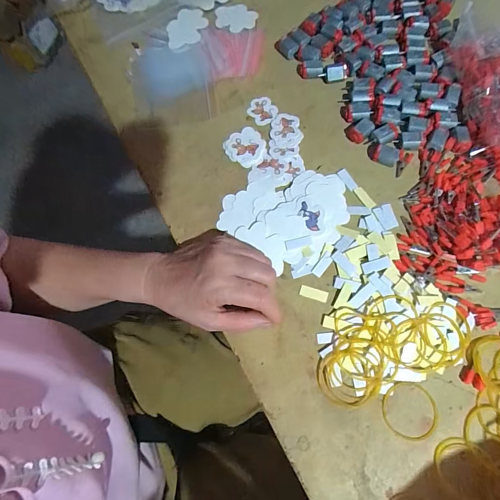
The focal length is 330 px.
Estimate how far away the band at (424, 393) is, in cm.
29.7
